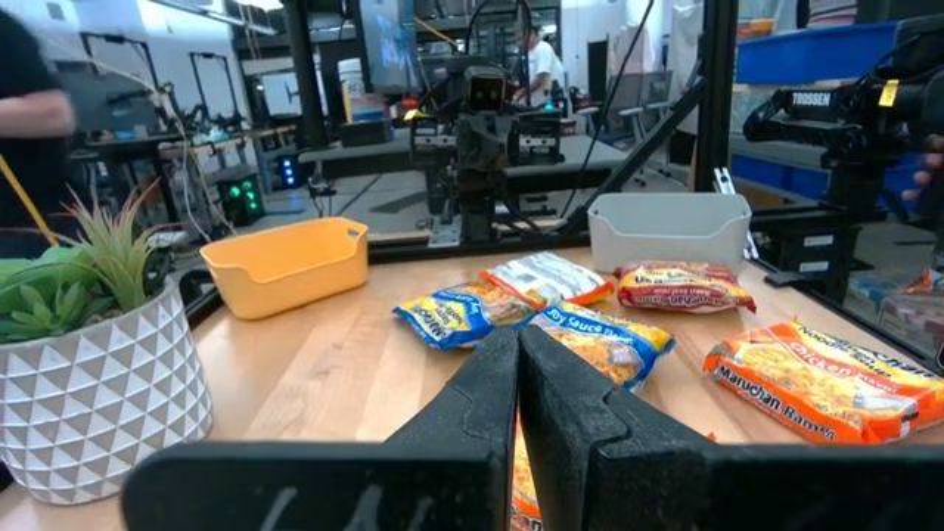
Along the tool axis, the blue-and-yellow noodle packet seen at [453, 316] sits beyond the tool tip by 34.3 cm.
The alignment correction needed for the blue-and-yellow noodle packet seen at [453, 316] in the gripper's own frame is 3.4 cm left and 15.4 cm down.
